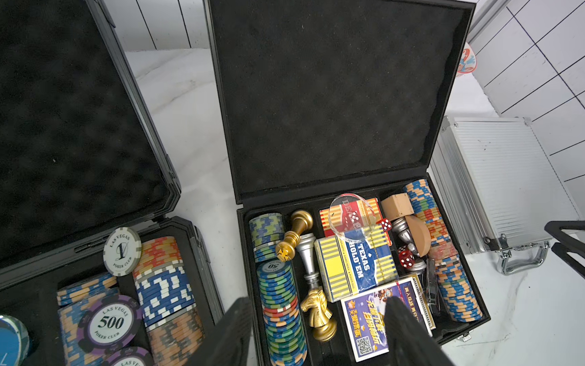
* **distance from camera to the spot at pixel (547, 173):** 14 inches
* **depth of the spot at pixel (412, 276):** 11 inches
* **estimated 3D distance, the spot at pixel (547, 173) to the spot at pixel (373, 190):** 13 inches
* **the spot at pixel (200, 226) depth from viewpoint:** 12 inches
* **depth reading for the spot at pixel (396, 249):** 12 inches
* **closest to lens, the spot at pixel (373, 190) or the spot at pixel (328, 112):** the spot at pixel (328, 112)
